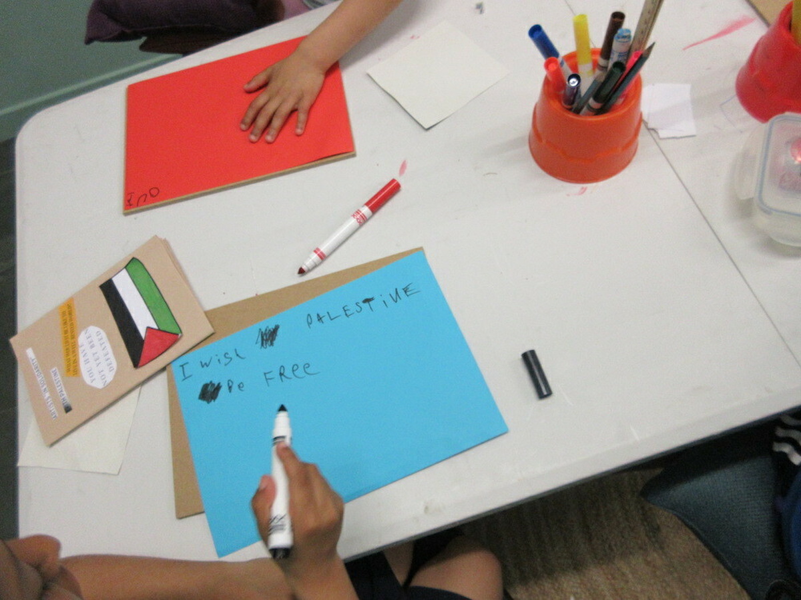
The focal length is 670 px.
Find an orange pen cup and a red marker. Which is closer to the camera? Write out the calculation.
Orange pen cup: pixel (585, 135), depth: about 66.5 cm
Red marker: pixel (350, 227), depth: about 73.6 cm
Compare the depths: 66.5 < 73.6
Closer to the camera: orange pen cup
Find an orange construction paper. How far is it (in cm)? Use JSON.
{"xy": [212, 133], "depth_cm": 82.5}
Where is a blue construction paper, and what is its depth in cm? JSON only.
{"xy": [336, 393], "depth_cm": 67.3}
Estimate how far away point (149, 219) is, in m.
0.795
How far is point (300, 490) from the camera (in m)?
0.579
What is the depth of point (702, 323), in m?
0.649
